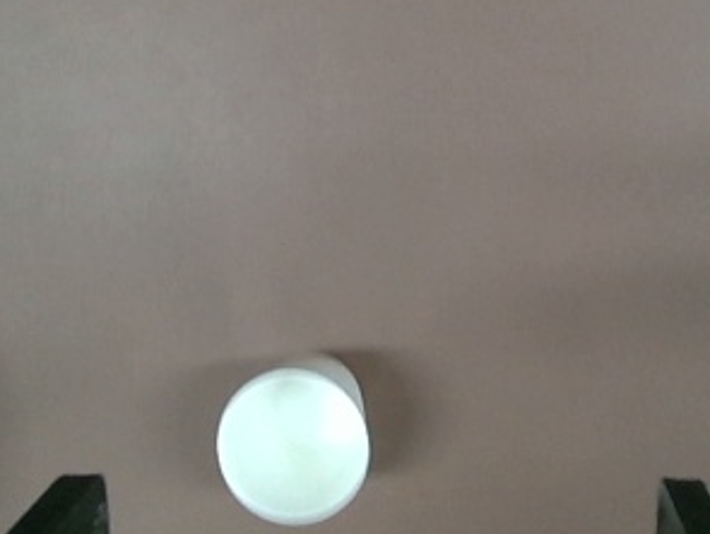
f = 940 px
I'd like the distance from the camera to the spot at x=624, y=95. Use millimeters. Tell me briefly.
Maybe 530 mm.
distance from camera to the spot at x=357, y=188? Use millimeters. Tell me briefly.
Looks like 552 mm.
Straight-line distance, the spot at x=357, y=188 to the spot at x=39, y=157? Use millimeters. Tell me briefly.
Roughly 189 mm in a straight line.
